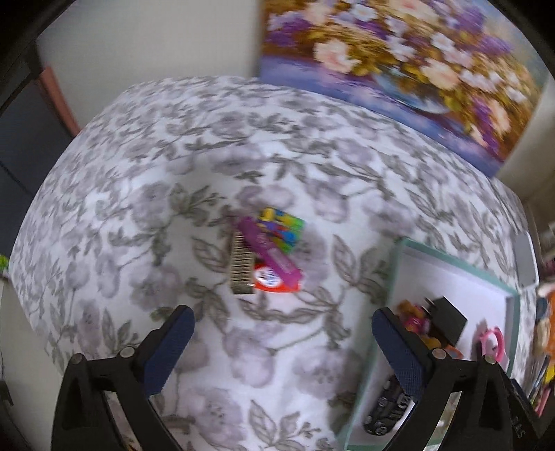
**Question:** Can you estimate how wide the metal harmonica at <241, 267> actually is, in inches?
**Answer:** About 0.9 in.

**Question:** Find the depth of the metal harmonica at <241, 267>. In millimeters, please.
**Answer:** About 180 mm.

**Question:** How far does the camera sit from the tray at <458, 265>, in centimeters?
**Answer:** About 19.8 cm.

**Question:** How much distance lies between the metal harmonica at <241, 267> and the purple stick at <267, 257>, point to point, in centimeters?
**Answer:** About 2.4 cm.

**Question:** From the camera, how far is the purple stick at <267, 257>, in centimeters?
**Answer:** About 18.6 cm.

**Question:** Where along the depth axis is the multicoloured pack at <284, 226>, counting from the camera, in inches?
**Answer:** About 7.9 in.

